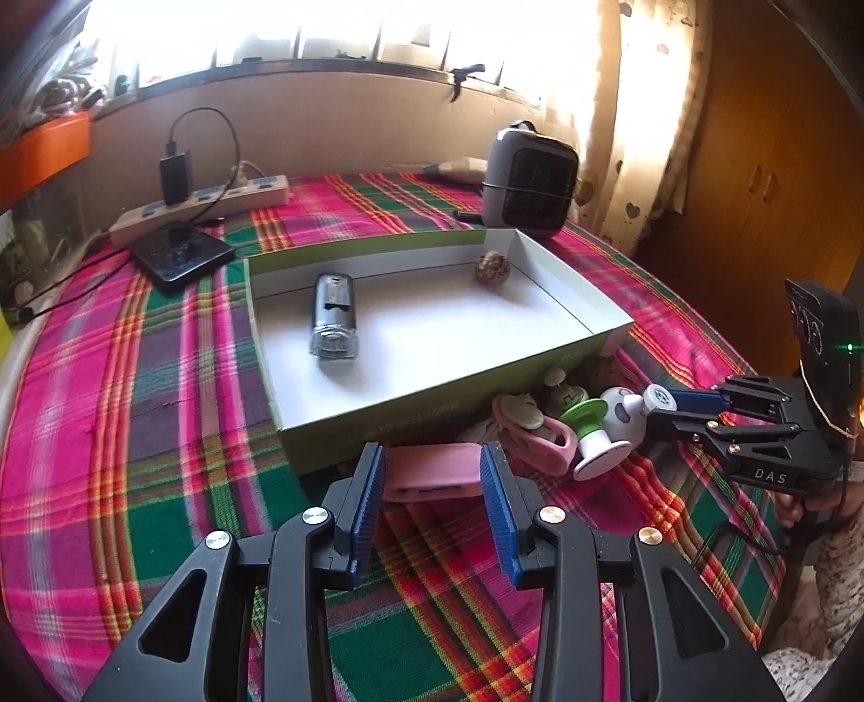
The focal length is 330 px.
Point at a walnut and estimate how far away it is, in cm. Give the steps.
Position in the image: (492, 267)
Edge pixels: (478, 262), (508, 277)
Apparent size = sqrt((508 - 478)**2 + (277 - 262)**2) = 34 px
True size ~ 2.7 cm
Distance from the camera = focal length * true size / apparent size = 330 * 2.7 / 34 = 26.2 cm
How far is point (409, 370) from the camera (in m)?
0.187
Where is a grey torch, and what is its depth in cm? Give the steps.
Position in the image: (332, 316)
Edge pixels: (313, 316), (355, 316)
Apparent size = 355 - 313 = 42 px
True size ~ 2.4 cm
Distance from the camera = focal length * true size / apparent size = 330 * 2.4 / 42 = 18.9 cm
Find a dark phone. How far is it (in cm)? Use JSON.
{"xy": [181, 251], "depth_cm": 23.4}
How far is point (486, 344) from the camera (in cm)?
21.5
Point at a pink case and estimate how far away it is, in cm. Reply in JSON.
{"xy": [432, 478], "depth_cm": 12.2}
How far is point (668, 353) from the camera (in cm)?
26.0
